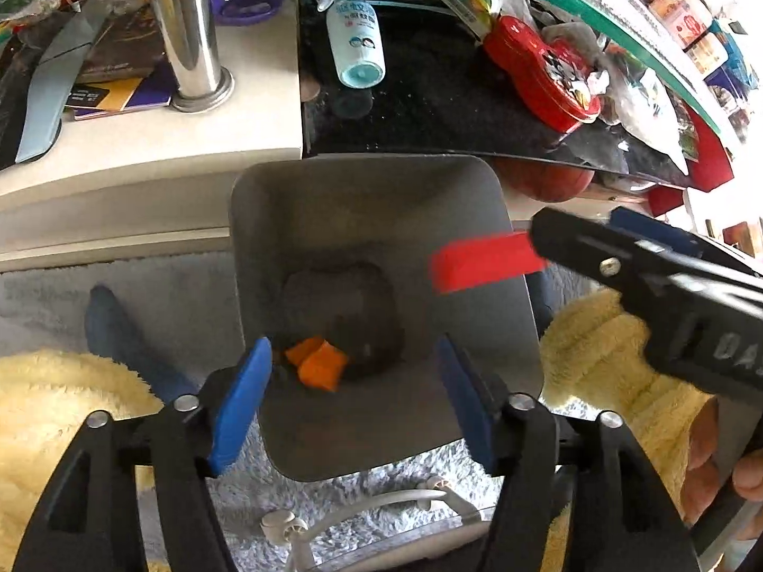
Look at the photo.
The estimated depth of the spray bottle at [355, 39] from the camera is 213mm.
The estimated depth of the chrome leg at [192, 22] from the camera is 138mm.
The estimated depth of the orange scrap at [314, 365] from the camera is 170mm.
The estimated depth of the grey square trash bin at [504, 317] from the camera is 206mm.
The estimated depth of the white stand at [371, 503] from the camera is 299mm.
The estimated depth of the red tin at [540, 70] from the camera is 255mm.
